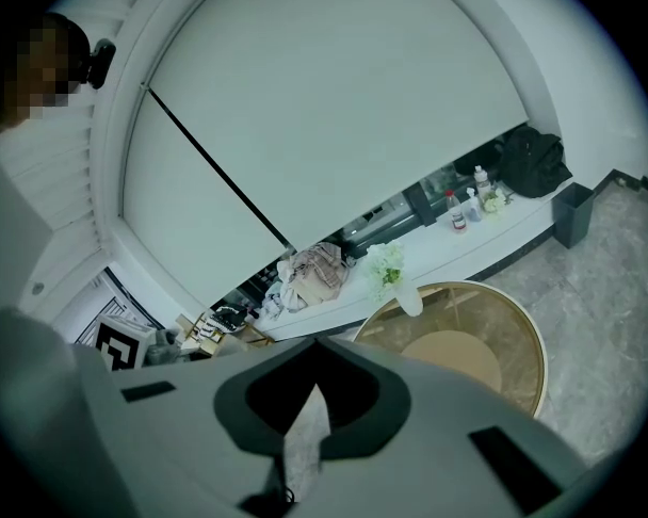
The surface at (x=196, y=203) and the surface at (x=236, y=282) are 2.6 feet apart.
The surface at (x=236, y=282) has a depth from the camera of 4.6 feet.
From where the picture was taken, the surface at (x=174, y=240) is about 4.1 feet away.
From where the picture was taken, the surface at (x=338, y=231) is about 4.4 feet away.
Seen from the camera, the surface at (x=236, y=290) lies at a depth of 5.4 feet.
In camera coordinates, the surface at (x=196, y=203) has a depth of 3.3 feet.
